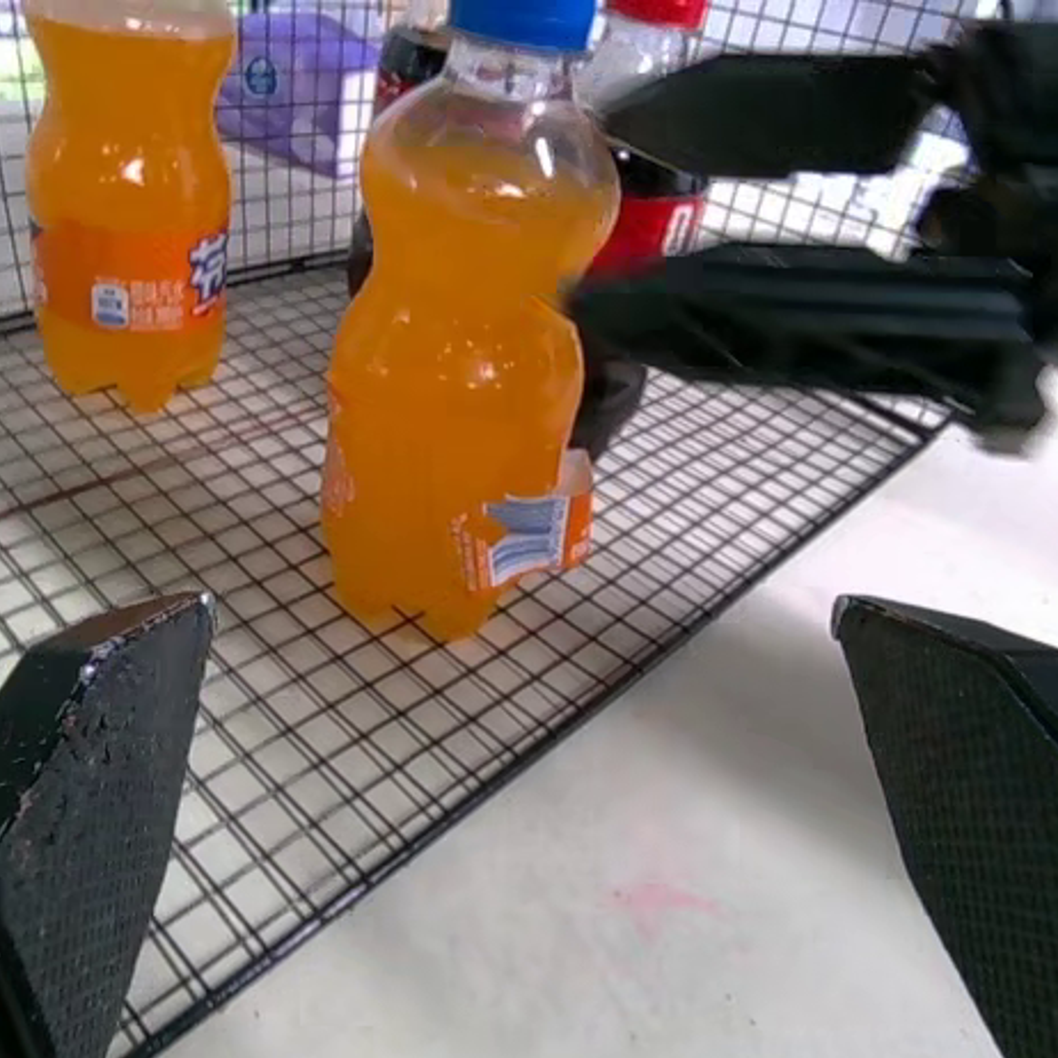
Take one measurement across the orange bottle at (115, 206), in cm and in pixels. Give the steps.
Physical span ≈ 5.9 cm
Opposite edges: (30, 206), (230, 206)
Span in pixels = 230 - 30 = 200 px
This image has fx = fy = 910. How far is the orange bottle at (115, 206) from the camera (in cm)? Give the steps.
Depth = focal length × physical span / span in pixels = 910 × 5.9 / 200 = 26.8 cm
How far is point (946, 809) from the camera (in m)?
0.081
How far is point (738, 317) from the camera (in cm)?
14.9
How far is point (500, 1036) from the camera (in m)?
0.170
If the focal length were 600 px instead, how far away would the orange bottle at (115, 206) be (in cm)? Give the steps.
Depth = focal length × physical span / span in pixels = 600 × 5.9 / 200 = 17.7 cm
